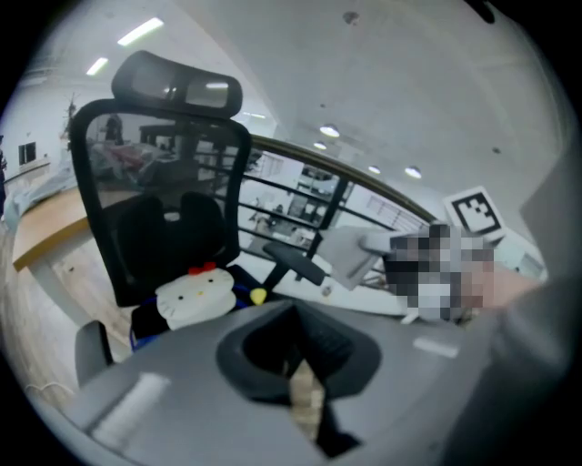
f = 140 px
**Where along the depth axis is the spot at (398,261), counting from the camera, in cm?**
15.5 centimeters.

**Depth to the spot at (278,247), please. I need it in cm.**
49.8 centimeters.

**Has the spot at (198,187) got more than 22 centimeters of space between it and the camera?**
Yes.

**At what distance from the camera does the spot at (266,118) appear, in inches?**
139.6 inches.

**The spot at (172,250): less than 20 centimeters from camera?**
No.

